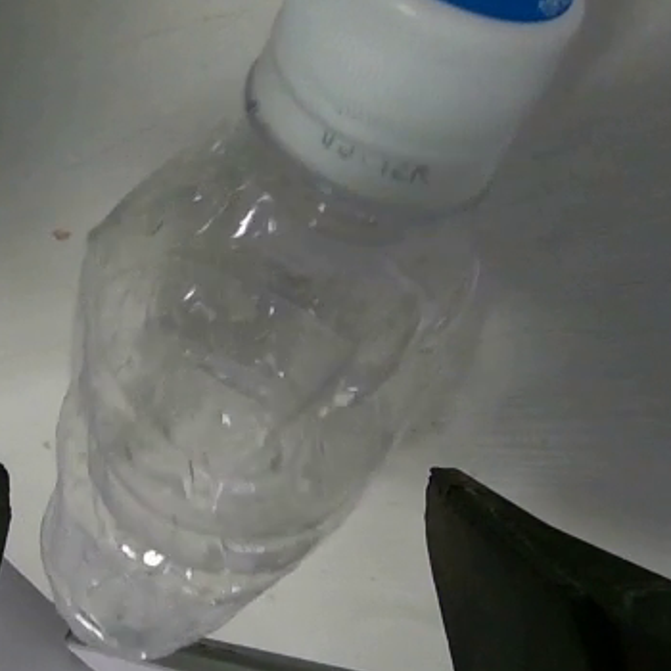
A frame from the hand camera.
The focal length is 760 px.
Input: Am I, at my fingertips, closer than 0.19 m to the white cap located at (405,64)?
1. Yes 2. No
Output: 1. Yes
